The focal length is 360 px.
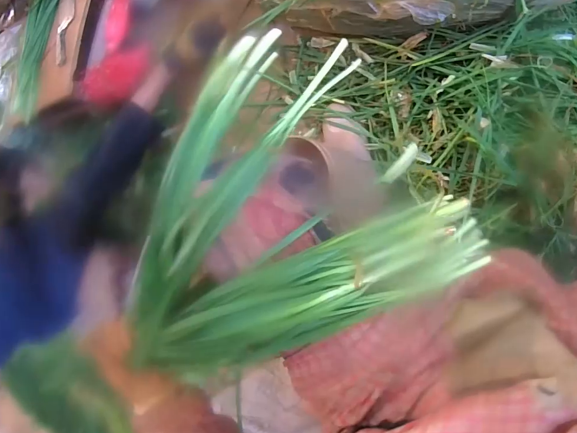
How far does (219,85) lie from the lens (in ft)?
1.09

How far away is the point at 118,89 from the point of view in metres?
0.75

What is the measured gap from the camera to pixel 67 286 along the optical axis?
2.290 ft

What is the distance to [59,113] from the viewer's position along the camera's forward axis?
71.0 centimetres

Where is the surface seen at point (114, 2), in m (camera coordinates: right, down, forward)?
(-0.482, -0.536, 0.731)

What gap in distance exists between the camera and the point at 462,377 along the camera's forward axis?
25.1 cm

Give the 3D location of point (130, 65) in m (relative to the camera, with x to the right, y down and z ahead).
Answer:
(-0.386, -0.344, 0.737)

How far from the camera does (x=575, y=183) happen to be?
1.426ft

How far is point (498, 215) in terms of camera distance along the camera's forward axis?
1.785ft

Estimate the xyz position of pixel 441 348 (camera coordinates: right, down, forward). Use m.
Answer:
(0.137, 0.123, 0.296)

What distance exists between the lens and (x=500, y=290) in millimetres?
323

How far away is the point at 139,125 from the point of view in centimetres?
75.6
